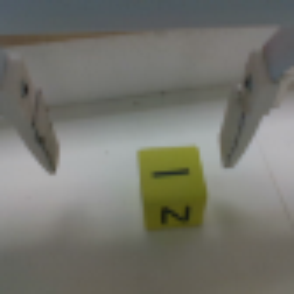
Input: how wide would u say the yellow block is
A. 0.03 m
B. 0.14 m
C. 0.07 m
D. 0.29 m
Output: A.
Input: what is distance of the yellow block to the camera
A. 0.19 m
B. 0.12 m
Output: A.
